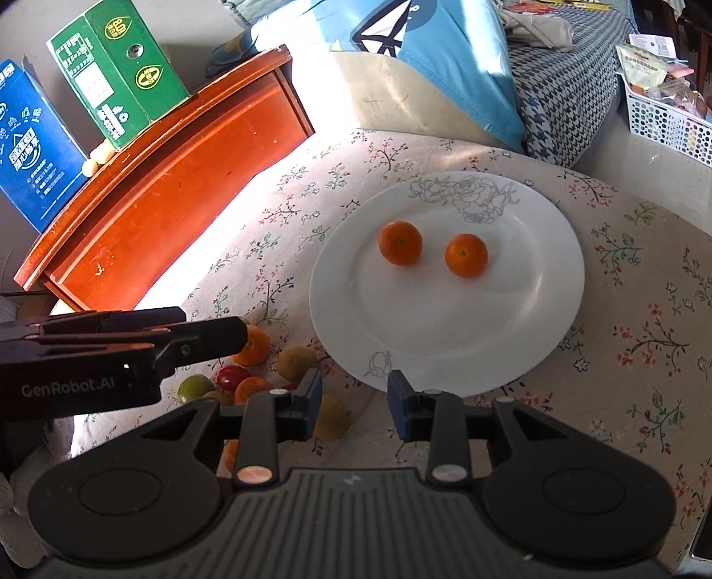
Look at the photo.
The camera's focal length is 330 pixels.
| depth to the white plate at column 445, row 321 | 21 cm |
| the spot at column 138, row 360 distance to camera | 8 cm |
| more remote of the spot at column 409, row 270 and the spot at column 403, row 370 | the spot at column 409, row 270 |
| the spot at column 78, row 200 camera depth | 28 cm |
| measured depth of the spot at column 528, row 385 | 17 cm |
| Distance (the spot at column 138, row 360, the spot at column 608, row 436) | 22 cm |
